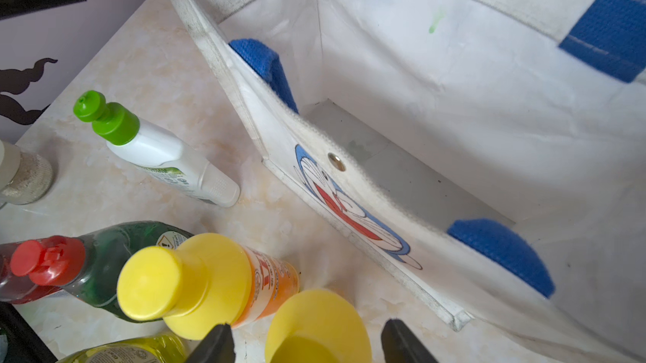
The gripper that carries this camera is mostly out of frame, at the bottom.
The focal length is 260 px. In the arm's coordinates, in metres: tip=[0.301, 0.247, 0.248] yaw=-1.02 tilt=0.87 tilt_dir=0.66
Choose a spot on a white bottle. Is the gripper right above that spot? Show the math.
White bottle: pixel (140, 141)
Going straight down, the gripper lands at: (309, 338)
Offset right in the picture ≈ -0.162 m
Offset up in the picture ≈ 0.136 m
Picture right, in the arm's axes = (cos(yaw), sin(yaw)) = (cos(-1.02), sin(-1.02)) = (0.523, -0.852)
Picture up, in the arm's axes = (-sin(yaw), cos(yaw)) = (0.852, 0.523)
Move = offset right × picture right + offset up × picture up = -0.162 × (0.523, -0.852) + 0.136 × (0.852, 0.523) = (0.031, 0.209) m
New position = tip + move = (0.301, 0.247) + (0.031, 0.209) = (0.332, 0.456) m
Distance to move = √(0.031² + 0.209²) = 0.211 m
Lined up (within 0.02 m)? 0.211 ≥ 0.02, so no
